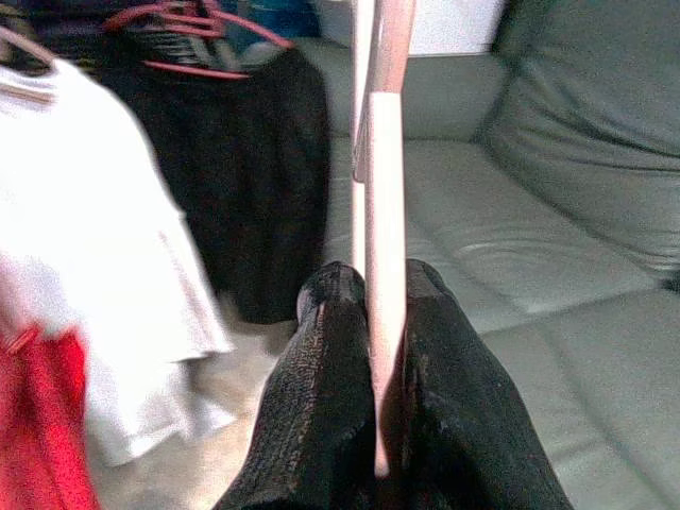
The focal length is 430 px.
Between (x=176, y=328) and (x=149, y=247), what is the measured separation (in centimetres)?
13.6

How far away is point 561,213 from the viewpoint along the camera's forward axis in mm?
855

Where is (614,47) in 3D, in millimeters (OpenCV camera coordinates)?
(519, -383, 797)

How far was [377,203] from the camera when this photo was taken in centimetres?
7.6

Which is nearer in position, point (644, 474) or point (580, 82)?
point (644, 474)

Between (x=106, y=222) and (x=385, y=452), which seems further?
(x=106, y=222)

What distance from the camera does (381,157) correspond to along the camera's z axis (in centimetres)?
7.7

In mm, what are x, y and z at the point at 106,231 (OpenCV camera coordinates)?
(-285, -25, 526)

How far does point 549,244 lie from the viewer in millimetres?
808

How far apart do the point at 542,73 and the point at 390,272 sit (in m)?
0.967

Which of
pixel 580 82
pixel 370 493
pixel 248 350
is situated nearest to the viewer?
pixel 370 493

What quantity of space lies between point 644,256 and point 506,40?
1.808 ft

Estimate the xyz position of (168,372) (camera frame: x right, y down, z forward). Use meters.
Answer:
(-0.255, 0.181, 0.642)

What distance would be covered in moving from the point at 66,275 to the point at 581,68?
96.3 centimetres

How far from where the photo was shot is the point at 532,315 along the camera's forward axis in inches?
25.00

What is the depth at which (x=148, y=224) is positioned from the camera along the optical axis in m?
0.504

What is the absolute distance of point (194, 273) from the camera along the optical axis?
22.62 inches

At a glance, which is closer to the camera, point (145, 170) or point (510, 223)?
point (145, 170)

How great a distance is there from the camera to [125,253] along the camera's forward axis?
519 millimetres

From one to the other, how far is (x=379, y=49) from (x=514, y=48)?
1.019 m

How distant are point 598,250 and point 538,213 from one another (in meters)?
0.131

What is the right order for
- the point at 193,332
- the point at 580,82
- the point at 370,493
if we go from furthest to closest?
the point at 580,82 → the point at 193,332 → the point at 370,493

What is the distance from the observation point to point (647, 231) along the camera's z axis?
80.6cm
